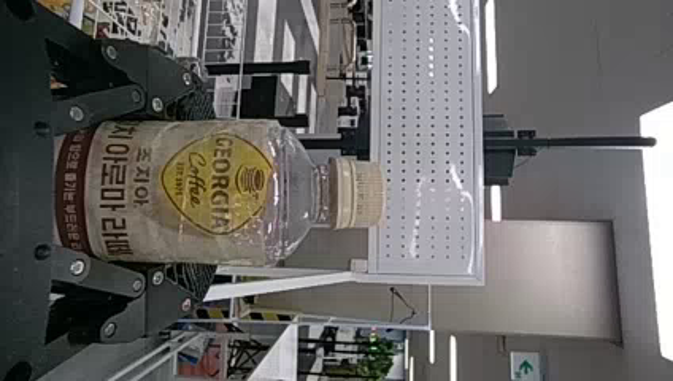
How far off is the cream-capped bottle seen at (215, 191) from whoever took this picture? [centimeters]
11.4
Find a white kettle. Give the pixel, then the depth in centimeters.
can't see any white kettle
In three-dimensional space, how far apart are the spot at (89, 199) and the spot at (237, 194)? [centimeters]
4.9
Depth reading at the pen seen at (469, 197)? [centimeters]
pen not visible
